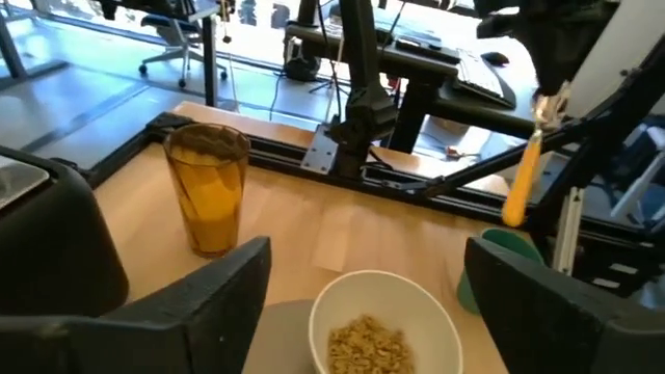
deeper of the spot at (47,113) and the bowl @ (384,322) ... spot at (47,113)
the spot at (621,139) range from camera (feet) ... 1.6
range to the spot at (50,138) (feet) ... 6.5
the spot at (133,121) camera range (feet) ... 7.6
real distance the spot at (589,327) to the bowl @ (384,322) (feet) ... 1.2
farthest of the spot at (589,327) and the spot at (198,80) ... spot at (198,80)
